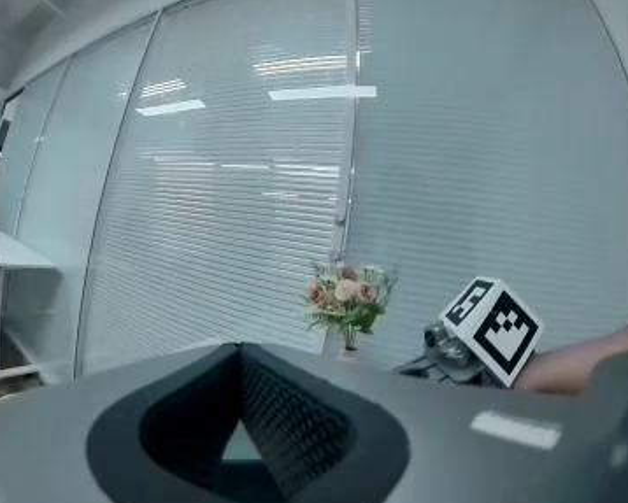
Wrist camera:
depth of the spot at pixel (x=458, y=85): 0.735 m
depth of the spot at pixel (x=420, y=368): 0.270 m
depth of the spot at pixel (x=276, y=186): 0.822 m
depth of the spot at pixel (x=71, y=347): 0.983 m
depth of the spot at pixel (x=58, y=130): 1.139 m
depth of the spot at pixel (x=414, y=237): 0.747 m
